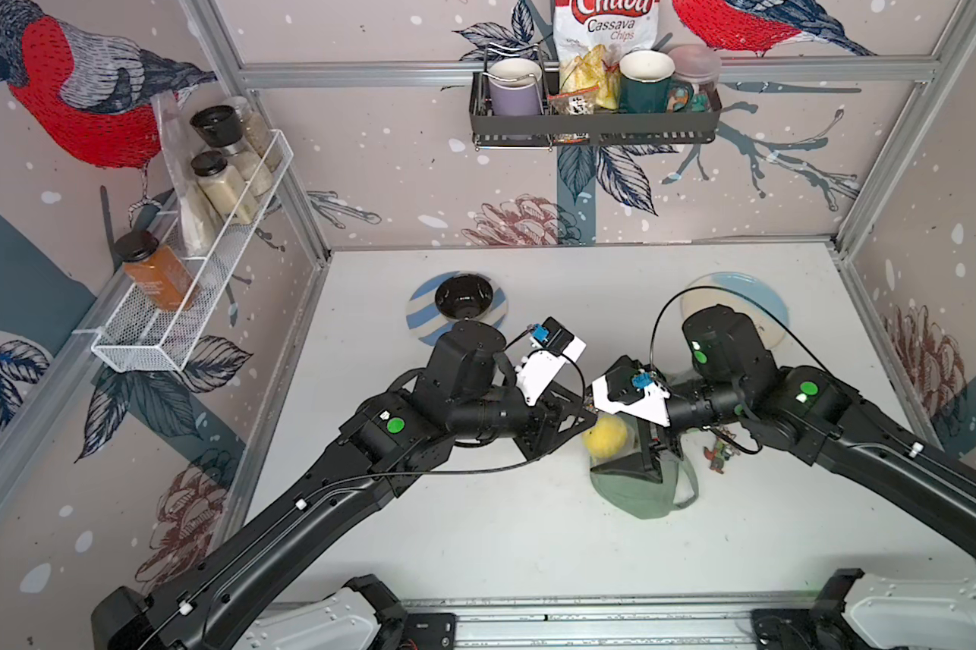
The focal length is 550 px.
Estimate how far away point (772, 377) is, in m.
0.571
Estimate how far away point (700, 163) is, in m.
1.161
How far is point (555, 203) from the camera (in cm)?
121.5
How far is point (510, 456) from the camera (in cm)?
92.0
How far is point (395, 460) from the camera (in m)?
0.477
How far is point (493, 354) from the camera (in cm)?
53.3
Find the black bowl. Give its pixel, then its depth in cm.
(457, 290), 107.6 cm
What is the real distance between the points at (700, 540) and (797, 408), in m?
0.421
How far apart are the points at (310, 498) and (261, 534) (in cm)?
4.2
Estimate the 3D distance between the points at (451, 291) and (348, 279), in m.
0.275
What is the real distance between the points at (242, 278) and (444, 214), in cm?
42.0
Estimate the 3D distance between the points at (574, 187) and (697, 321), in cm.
66.8
